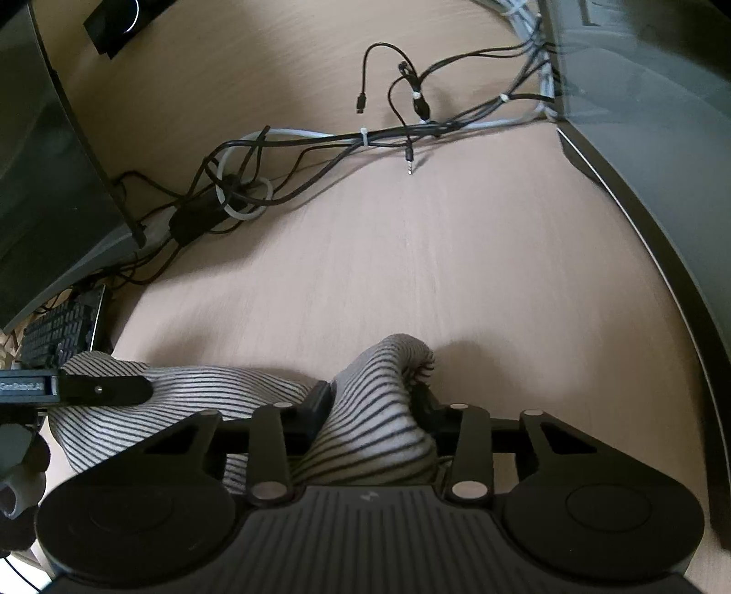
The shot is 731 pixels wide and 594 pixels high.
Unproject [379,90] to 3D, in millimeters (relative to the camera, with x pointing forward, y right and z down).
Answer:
(303, 9, -224)

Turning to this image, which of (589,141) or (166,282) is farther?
(166,282)

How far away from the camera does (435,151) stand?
1.049 feet

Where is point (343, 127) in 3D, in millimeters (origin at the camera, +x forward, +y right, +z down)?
(339, -30, -197)

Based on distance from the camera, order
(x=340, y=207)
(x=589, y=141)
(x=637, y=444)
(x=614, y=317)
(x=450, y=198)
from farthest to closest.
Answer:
(x=340, y=207) > (x=450, y=198) > (x=589, y=141) > (x=614, y=317) > (x=637, y=444)

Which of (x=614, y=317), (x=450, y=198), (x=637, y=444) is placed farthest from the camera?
(x=450, y=198)

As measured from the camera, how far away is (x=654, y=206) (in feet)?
0.431

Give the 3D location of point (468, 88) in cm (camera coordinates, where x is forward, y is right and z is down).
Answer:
(28.7, 9.9, -22.1)

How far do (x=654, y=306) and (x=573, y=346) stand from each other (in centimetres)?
6.0

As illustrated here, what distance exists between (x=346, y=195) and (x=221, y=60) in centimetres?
22.2

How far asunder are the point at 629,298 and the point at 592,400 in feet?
0.228

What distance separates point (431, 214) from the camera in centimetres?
26.0

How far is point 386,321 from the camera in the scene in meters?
0.208

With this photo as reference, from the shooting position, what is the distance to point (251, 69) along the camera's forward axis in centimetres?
29.2

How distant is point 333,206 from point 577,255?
0.220 m

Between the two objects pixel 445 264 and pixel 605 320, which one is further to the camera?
pixel 445 264

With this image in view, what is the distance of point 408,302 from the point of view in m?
0.212

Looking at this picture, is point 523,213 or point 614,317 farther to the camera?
point 523,213

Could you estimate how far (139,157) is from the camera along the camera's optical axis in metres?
0.380

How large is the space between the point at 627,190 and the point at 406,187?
0.189 metres

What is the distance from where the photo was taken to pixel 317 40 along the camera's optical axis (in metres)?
0.268

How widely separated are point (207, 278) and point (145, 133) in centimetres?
25.4

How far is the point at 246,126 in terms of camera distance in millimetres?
347
